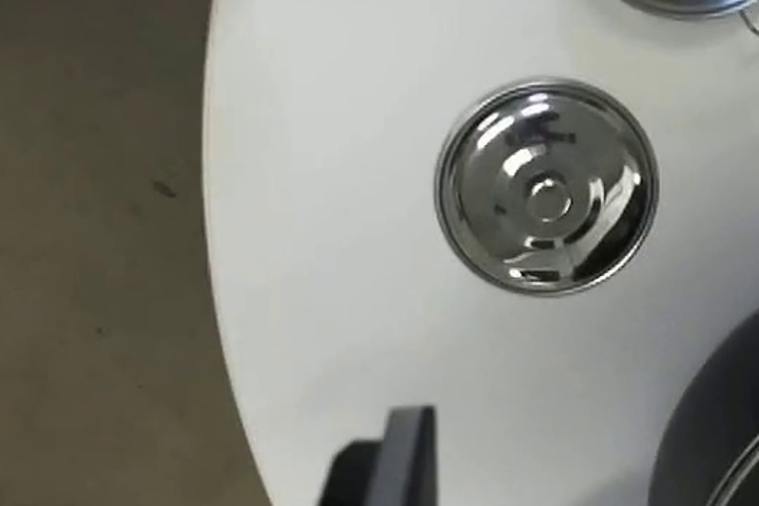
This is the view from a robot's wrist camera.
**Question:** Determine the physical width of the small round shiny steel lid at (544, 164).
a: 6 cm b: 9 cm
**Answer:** b

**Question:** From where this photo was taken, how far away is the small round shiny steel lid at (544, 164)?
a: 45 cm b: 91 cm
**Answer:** a

